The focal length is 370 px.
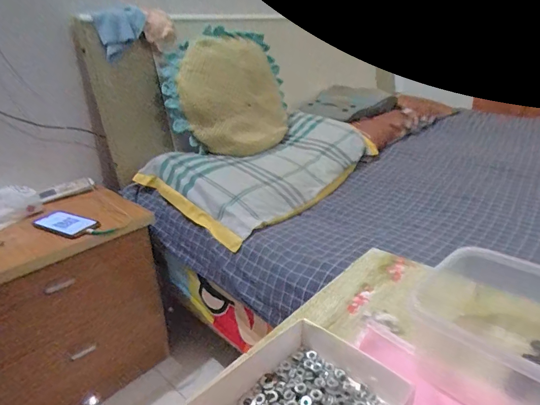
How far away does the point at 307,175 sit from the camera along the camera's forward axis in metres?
1.09

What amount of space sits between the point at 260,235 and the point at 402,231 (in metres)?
0.33

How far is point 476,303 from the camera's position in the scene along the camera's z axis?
49.2 centimetres

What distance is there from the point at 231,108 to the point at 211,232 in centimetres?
47.3

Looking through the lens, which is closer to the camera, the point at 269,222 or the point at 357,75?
the point at 269,222

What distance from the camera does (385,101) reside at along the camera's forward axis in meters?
1.51

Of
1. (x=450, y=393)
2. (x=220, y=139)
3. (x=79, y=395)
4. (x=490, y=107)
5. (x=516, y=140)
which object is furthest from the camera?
(x=490, y=107)

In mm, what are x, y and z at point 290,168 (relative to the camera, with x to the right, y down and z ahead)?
(61, -100, 1098)

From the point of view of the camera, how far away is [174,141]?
118.3 centimetres

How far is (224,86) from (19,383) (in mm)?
935

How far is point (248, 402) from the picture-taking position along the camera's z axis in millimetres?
365

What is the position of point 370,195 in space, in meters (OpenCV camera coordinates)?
(0.286, -0.020, 1.064)

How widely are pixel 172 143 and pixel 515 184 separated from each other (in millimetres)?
1040

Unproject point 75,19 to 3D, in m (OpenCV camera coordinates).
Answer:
(-0.746, -0.701, 1.434)

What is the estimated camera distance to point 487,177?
112.9 centimetres

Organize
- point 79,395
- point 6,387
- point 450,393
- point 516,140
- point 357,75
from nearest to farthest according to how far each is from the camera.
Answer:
point 450,393, point 6,387, point 79,395, point 516,140, point 357,75

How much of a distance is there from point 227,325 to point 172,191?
37.6 centimetres

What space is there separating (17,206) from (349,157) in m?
0.97

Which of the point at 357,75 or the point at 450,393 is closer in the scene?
the point at 450,393

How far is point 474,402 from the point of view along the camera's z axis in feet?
1.16

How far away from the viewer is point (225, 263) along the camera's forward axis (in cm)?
81.5

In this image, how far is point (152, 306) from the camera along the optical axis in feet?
2.95

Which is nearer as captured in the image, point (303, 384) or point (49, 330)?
point (303, 384)
